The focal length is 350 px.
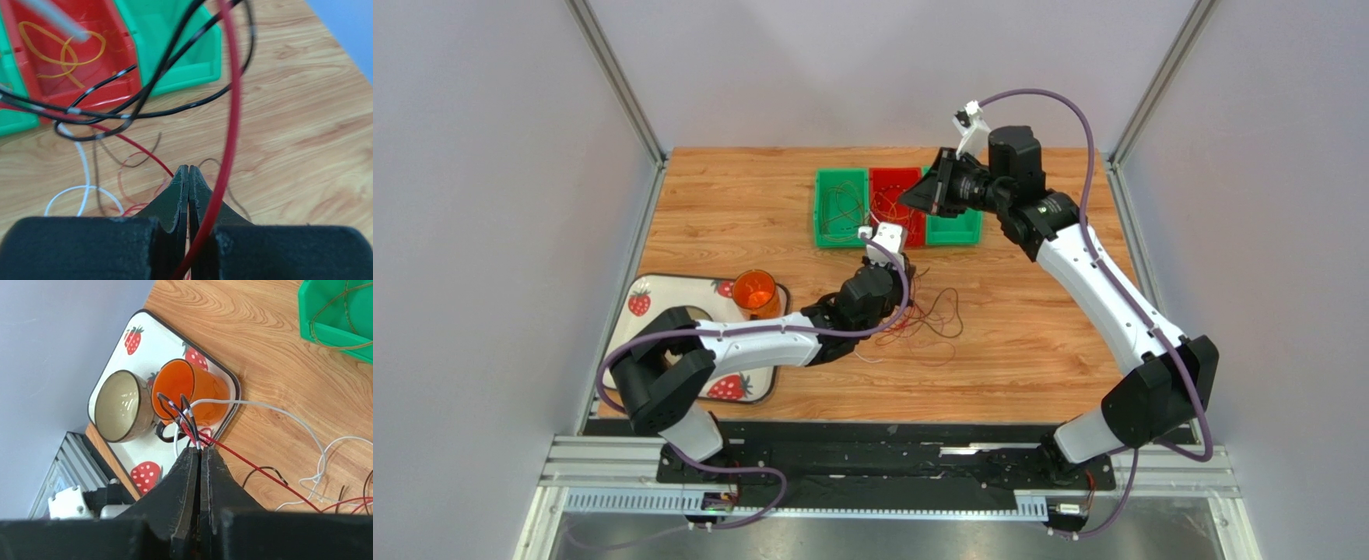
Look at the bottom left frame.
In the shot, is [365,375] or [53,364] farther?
[53,364]

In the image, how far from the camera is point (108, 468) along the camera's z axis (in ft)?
2.460

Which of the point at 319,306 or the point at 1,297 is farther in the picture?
the point at 1,297

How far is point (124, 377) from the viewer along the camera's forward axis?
626mm

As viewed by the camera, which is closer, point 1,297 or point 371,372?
point 371,372

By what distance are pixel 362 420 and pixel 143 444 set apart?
383 millimetres

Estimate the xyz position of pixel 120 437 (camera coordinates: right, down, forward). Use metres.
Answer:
(-0.112, 0.029, 0.605)

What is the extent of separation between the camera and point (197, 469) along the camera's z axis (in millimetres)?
115

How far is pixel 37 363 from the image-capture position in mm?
745

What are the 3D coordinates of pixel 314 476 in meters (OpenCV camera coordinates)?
(0.158, 0.069, 0.428)

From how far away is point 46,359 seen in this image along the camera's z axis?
750mm

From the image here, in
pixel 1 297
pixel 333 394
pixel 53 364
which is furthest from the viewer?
pixel 53 364

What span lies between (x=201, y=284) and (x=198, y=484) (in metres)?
0.590

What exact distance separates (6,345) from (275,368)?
52.0 centimetres

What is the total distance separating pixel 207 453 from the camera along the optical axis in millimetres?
132

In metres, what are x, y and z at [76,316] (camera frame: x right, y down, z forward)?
(-0.229, -0.217, 0.739)

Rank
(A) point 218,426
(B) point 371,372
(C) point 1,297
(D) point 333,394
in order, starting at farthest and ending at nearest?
1. (C) point 1,297
2. (A) point 218,426
3. (D) point 333,394
4. (B) point 371,372

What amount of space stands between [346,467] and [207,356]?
273 mm

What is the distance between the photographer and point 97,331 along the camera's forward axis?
0.782 meters

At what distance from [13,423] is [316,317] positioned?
0.662 m

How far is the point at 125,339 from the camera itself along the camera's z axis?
749 mm

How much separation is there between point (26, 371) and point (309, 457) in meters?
0.593

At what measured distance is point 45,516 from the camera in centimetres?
87.5
